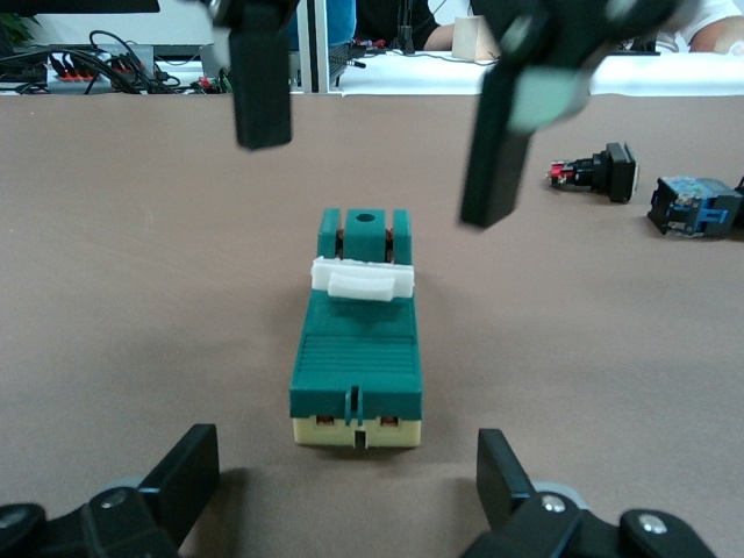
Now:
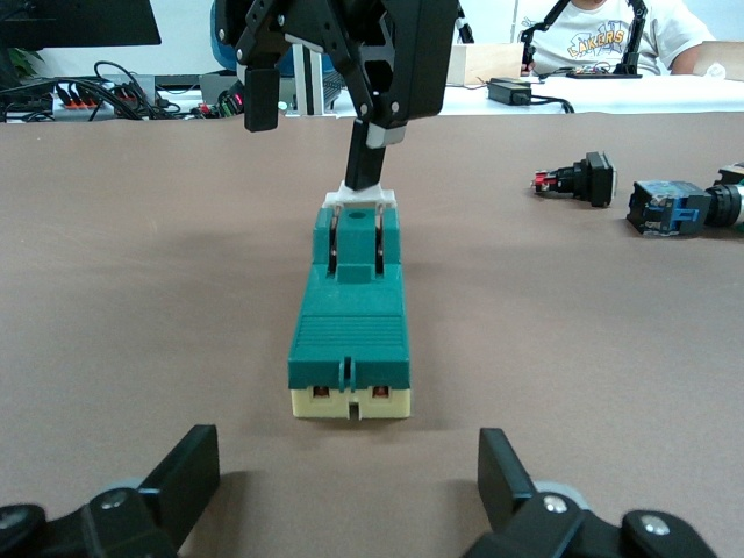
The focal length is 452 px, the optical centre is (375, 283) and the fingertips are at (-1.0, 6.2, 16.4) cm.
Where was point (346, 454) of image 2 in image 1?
[350, 487]
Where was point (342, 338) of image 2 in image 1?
[348, 363]
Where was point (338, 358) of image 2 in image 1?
[345, 387]
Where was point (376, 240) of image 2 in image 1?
[385, 246]
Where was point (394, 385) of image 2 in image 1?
[404, 416]
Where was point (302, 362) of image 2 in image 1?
[305, 390]
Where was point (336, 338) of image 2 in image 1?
[342, 363]
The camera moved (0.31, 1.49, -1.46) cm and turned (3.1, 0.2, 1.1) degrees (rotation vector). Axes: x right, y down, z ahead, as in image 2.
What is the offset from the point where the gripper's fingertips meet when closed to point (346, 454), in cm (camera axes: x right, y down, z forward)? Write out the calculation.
Same point in image 1: (350, 487)
Lens distortion: small
With the camera's turn undone = (350, 487) rotated by (-3.1, -0.2, -1.1) degrees = (352, 518)
Disparity in y = 518 − 454 = 64 px
Pixels from centre = 518 − 283 = 235 px
Depth = (focal length × move down − pixels from centre × move ahead) ÷ disparity = (452 × 1.49 − 235 × (-1.46)) ÷ 64 = (673.48 − (-343.1)) ÷ 64 = 1016.58 ÷ 64 = 15.9 cm
Right of the camera = (x − centre x) × depth ÷ focal length = (346 − 375) × 15.9 ÷ 452 = -1.0 cm
Down from the camera = (y − centre y) × depth ÷ focal length = (454 − 283) × 15.9 ÷ 452 = 6.0 cm
From the fingertips = (right, down, depth) − fingertips = (-1.0, 6.0, 15.9) − (-1.0, 6.2, 16.4) = (0.0, -0.2, -0.5) cm
If I closed now, would that point be between the fingertips? yes
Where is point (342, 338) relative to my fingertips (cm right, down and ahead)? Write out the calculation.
Same point in image 1: (348, 363)
Lens distortion: small
With the camera's turn undone = (348, 363) rotated by (-3.1, -0.2, -1.1) degrees = (348, 389)
Disparity in y = 389 − 338 = 51 px
Pixels from centre = 389 − 283 = 106 px
Depth = (focal length × move down − pixels from centre × move ahead) ÷ disparity = (452 × 1.49 − 106 × (-1.46)) ÷ 51 = (673.48 − (-154.76)) ÷ 51 = 828.24 ÷ 51 = 16.2 cm
Right of the camera = (x − centre x) × depth ÷ focal length = (342 − 375) × 16.2 ÷ 452 = -1.2 cm
Down from the camera = (y − centre y) × depth ÷ focal length = (338 − 283) × 16.2 ÷ 452 = 2.0 cm
From the fingertips = (right, down, depth) − fingertips = (-1.2, 2.0, 16.2) − (-1.0, 6.2, 16.4) = (-0.2, -4.2, -0.2) cm
If I closed now, would that point be between the fingertips? no
